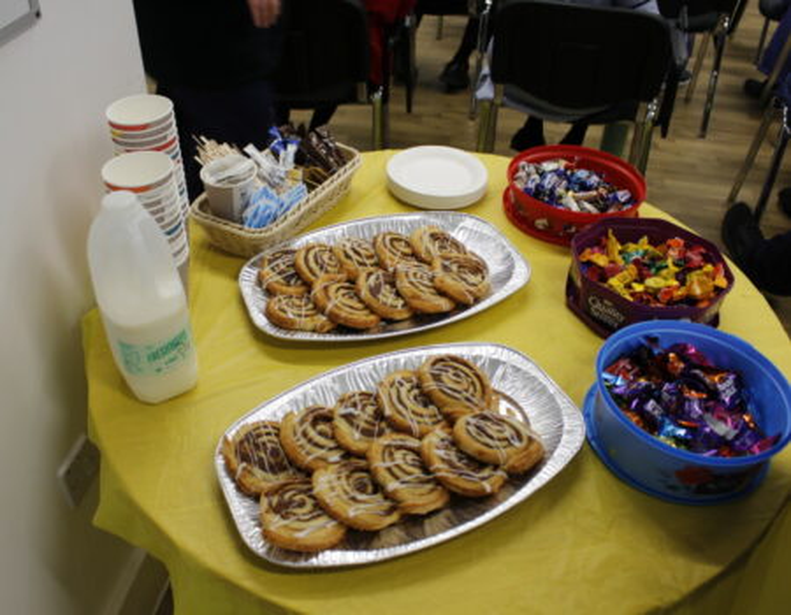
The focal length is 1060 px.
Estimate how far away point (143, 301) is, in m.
1.122
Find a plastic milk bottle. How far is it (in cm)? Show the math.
Pixel: (141, 299)
Edges: (113, 192), (167, 397)
Span in pixels = √((167 - 113)² + (397 - 192)²) = 212 px
Physical span ≈ 22.6 cm
Depth = focal length · physical span / span in pixels = 1060 · 22.6 / 212 = 113.0 cm
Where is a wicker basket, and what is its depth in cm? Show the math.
Pixel: (282, 225)
Edges: (211, 241), (359, 166)
Span in pixels = √((359 - 211)² + (241 - 166)²) = 166 px
Physical span ≈ 21.7 cm
Depth = focal length · physical span / span in pixels = 1060 · 21.7 / 166 = 138.6 cm
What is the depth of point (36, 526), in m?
1.310
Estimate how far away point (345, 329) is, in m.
1.286
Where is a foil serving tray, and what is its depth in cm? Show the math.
Pixel: (461, 512)
Edges: (232, 512), (573, 406)
Span in pixels = √((573 - 232)² + (512 - 406)²) = 357 px
Physical span ≈ 39.6 cm
Depth = focal length · physical span / span in pixels = 1060 · 39.6 / 357 = 117.6 cm
